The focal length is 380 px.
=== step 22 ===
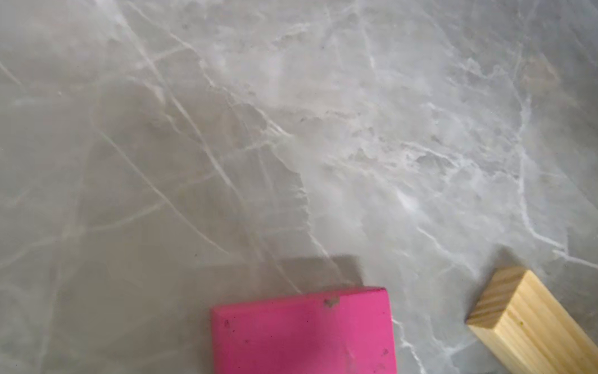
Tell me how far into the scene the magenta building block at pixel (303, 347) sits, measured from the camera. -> 4.6 inches.
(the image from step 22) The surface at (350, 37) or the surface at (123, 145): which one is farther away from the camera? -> The surface at (350, 37).
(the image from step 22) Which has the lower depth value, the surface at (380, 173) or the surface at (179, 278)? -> The surface at (179, 278).
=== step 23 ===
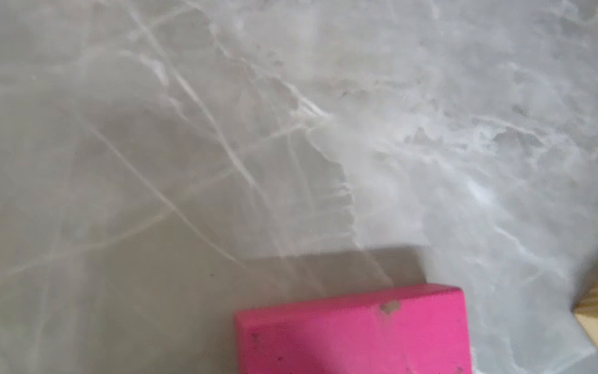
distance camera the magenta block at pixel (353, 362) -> 3.6 inches.
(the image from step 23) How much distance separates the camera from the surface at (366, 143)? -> 4.6 inches.
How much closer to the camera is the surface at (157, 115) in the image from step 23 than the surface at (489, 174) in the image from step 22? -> 3.1 inches.
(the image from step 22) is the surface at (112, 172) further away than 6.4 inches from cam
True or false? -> False.
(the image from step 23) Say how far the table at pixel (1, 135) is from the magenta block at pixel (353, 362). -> 4.0 inches.
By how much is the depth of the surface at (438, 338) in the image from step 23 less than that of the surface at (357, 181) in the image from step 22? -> 2.1 inches.
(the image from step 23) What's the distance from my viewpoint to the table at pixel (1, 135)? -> 3.4 inches.
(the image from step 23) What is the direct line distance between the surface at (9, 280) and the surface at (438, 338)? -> 4.3 inches.
